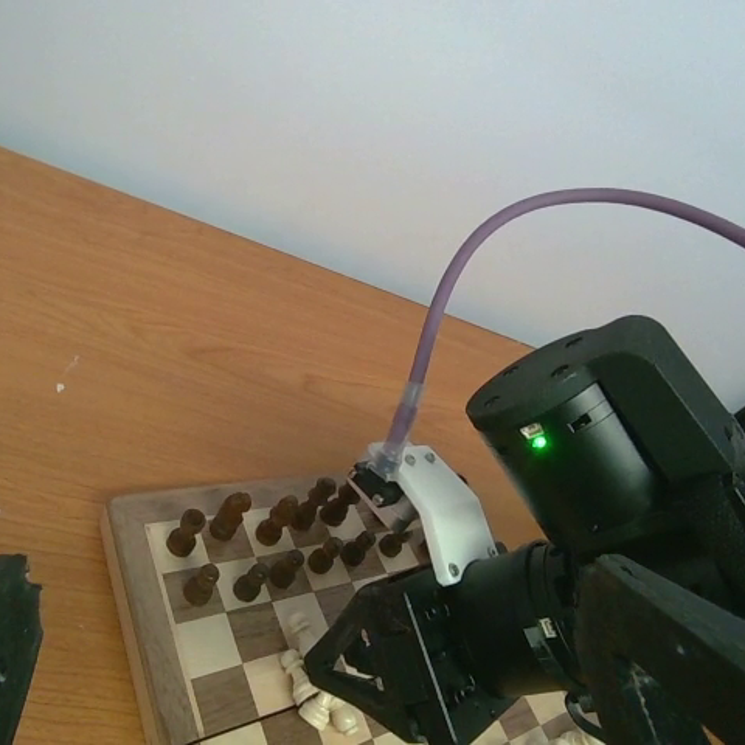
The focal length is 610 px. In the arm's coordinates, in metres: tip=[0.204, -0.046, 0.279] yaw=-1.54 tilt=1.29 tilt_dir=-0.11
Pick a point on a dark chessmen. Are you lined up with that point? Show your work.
Dark chessmen: pixel (275, 536)
Where the gripper would land if lowered vertically: below the image
Error right in the image ~ 0.086 m
Error up in the image ~ 0.171 m
Image right, in the arm's axes = (cos(yaw), sin(yaw)) = (cos(-1.54), sin(-1.54)) = (0.031, -1.000)
Image up, in the arm's axes = (-sin(yaw), cos(yaw)) = (1.000, 0.031)
Move = error right * image right + error up * image up = 0.086 * (0.031, -1.000) + 0.171 * (1.000, 0.031) = (0.174, -0.081) m
New position = tip + move = (0.204, -0.046) + (0.174, -0.081) = (0.378, -0.127) m
Length of the move = sqrt(0.174**2 + (-0.081)**2) = 0.192 m
Lined up (within 0.02 m)? 0.192 >= 0.02, so no
